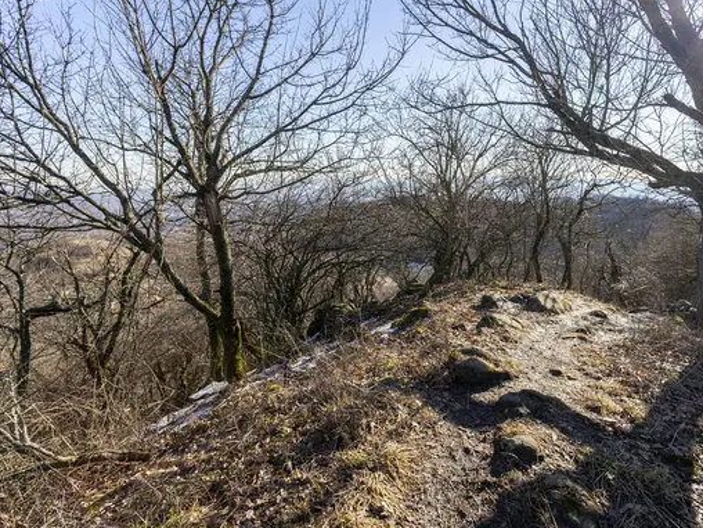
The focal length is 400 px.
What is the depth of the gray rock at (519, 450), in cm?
265.0
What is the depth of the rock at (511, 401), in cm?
326.4
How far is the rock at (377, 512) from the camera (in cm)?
230.9
